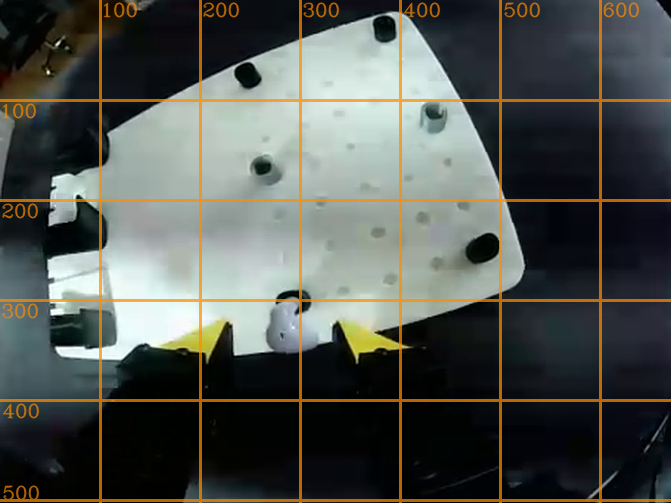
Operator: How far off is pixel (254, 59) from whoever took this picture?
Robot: Around 153 millimetres.
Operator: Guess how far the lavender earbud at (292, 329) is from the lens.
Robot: The lavender earbud at (292, 329) sits about 101 millimetres away.
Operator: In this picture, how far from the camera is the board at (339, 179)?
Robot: That's 136 millimetres.
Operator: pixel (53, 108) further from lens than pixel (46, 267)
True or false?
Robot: True.
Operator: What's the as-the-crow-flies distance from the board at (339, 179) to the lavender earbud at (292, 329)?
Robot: Somewhere around 70 millimetres.
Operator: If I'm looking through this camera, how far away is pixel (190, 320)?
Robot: I'd estimate 141 millimetres.
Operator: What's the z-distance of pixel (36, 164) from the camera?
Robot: Approximately 202 millimetres.
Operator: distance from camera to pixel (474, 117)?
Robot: Looks like 134 millimetres.
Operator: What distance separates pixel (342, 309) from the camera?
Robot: 130 millimetres.
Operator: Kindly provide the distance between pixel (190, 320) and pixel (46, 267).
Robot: I'd say 172 millimetres.
